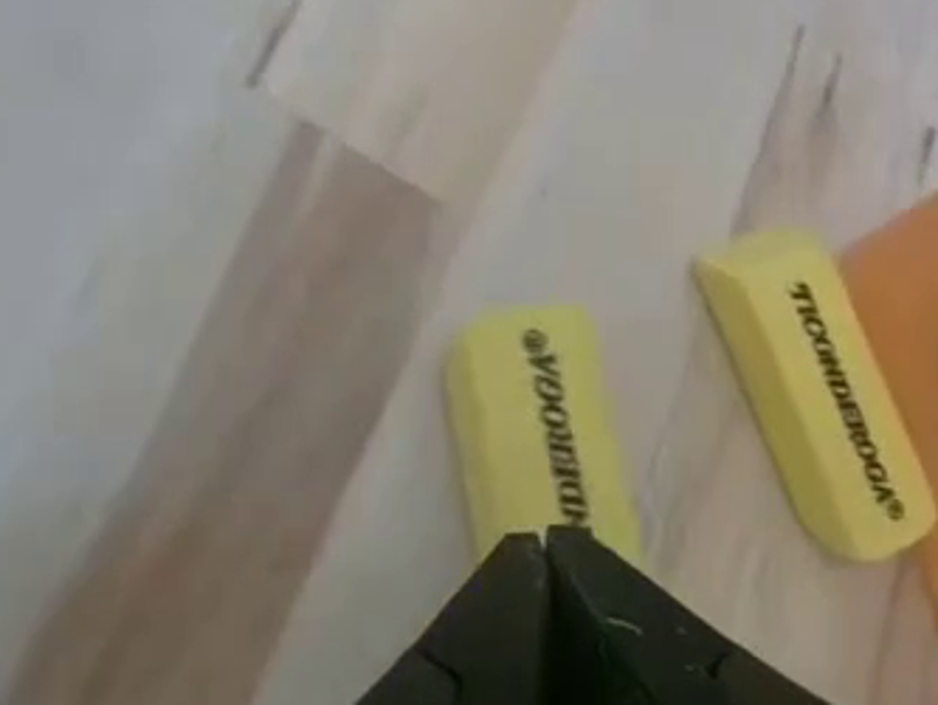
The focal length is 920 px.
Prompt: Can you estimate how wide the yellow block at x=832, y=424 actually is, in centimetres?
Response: 2.3 cm.

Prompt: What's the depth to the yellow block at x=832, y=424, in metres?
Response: 0.151 m.

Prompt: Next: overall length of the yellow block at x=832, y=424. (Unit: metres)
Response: 0.059 m.

